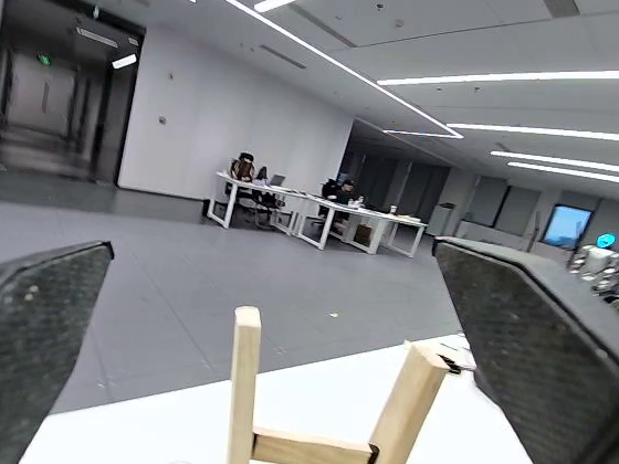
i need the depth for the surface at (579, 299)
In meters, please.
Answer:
~0.057 m
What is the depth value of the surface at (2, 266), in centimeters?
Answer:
~5.9 cm
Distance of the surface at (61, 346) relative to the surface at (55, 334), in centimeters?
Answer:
~0.4 cm
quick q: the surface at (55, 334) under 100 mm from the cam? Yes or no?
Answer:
yes
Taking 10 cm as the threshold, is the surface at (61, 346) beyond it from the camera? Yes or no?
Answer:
no
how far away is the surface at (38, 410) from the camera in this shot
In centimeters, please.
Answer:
~6.4 cm
